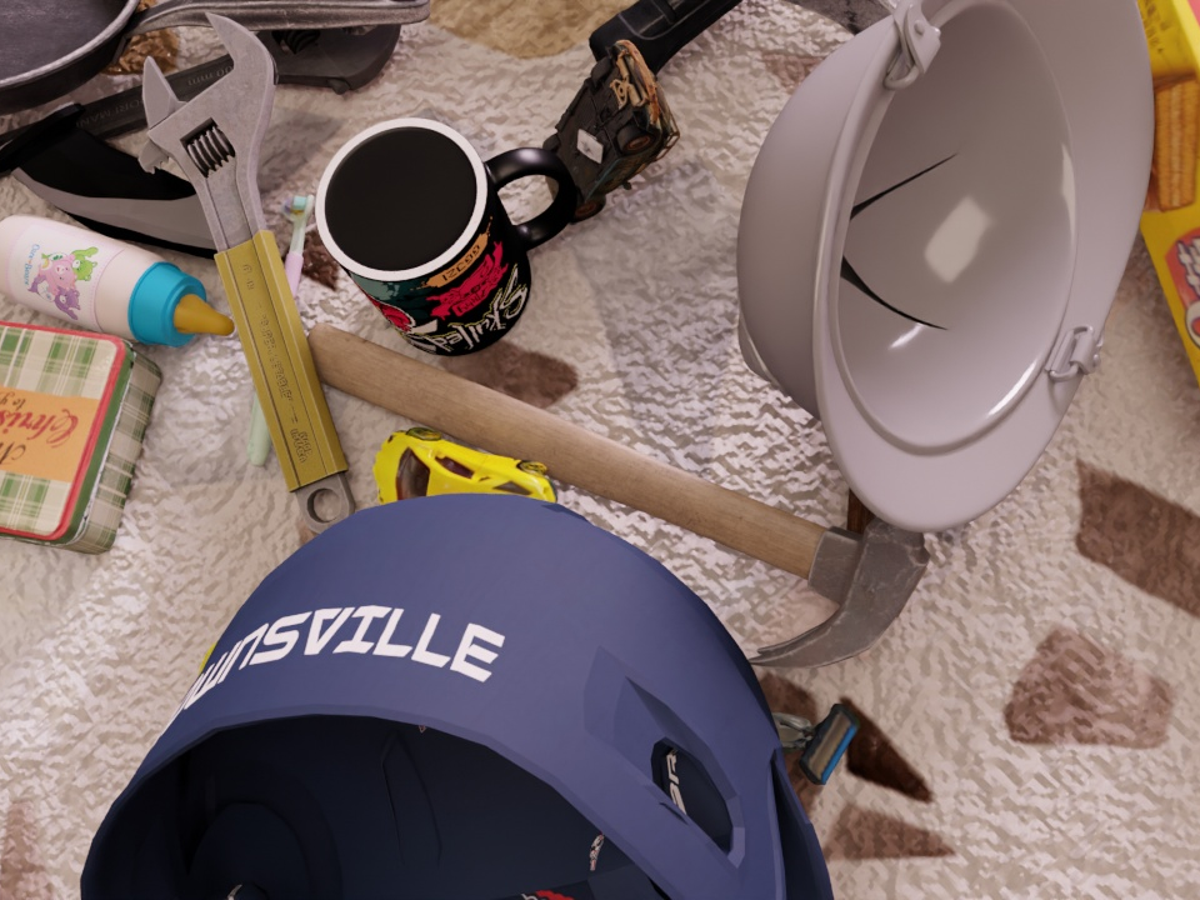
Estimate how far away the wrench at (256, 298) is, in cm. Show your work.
Edge pixels: (213, 13), (308, 528)
True span across the view ≈ 26.9 cm
Span in pixels = √((308 − 213)² + (528 − 13)²) = 524 px
Focal length ≈ 1150 px
Distance = focal length × true span / span in pixels = 1150 × 26.9 / 524 = 59.0 cm
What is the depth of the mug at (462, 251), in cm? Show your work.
Edge pixels: (315, 210), (575, 210)
True span across the view ≈ 12.8 cm
Span in pixels = 575 − 315 = 260 px
Distance = focal length × true span / span in pixels = 1150 × 12.8 / 260 = 56.6 cm
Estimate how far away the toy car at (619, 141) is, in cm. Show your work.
Edge pixels: (626, 40), (575, 221)
True span across the view ≈ 9.5 cm
Span in pixels = √((626 − 575)² + (221 − 40)²) = 188 px
Distance = focal length × true span / span in pixels = 1150 × 9.5 / 188 = 58.1 cm
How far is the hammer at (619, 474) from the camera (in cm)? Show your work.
Edge pixels: (317, 372), (918, 584)
True span across the view ≈ 30.3 cm
Span in pixels = √((918 − 317)² + (584 − 372)²) = 637 px
Distance = focal length × true span / span in pixels = 1150 × 30.3 / 637 = 54.7 cm
